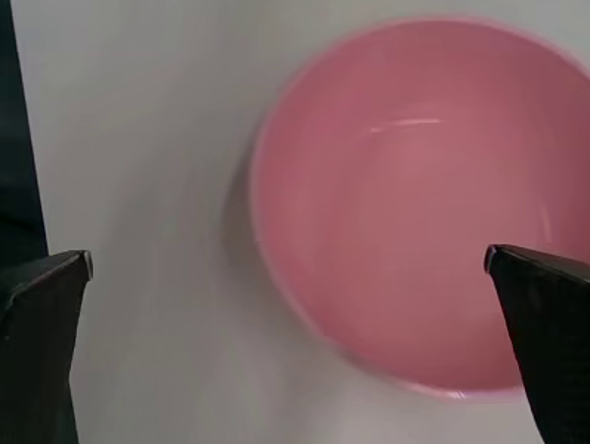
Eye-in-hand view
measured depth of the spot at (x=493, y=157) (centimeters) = 24.9
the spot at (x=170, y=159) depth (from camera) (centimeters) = 26.4
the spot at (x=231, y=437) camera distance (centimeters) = 22.1
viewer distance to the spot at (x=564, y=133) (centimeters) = 23.6
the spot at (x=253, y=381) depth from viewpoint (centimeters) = 22.8
